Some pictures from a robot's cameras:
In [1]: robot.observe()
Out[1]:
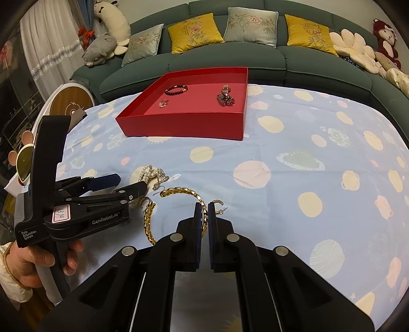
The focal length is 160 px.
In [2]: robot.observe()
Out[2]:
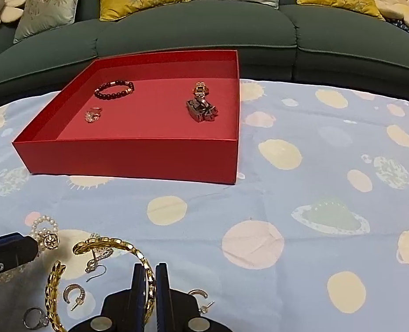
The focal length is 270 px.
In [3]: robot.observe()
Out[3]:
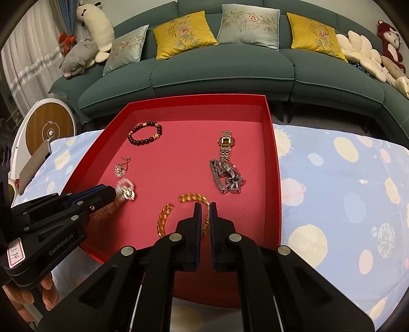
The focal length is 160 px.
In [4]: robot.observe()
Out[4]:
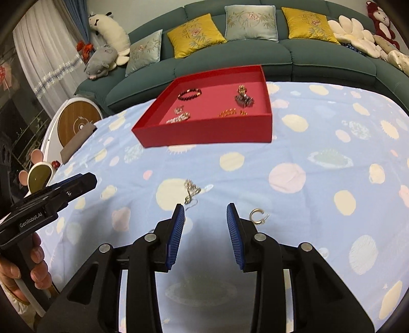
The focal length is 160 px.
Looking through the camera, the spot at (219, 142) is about 24.5 centimetres away.
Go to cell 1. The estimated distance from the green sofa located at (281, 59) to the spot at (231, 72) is 59.5 centimetres.
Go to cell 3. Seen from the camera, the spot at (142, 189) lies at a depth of 18.8 centimetres.
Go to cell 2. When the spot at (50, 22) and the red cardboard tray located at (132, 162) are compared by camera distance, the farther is the spot at (50, 22).
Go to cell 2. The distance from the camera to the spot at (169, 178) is 25.7 centimetres.
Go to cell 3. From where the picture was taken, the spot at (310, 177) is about 15.8 centimetres away.
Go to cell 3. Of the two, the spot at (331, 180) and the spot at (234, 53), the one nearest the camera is the spot at (331, 180).
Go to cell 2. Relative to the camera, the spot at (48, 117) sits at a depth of 30.8 centimetres.
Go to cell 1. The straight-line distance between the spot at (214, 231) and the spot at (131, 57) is 159.0 centimetres.
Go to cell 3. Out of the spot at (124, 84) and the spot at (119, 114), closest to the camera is the spot at (119, 114).
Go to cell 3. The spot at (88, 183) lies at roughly 18.4 centimetres from the camera.
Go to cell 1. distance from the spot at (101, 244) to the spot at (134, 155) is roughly 16.1 centimetres
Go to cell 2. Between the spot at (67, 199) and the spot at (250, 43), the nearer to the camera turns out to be the spot at (67, 199).
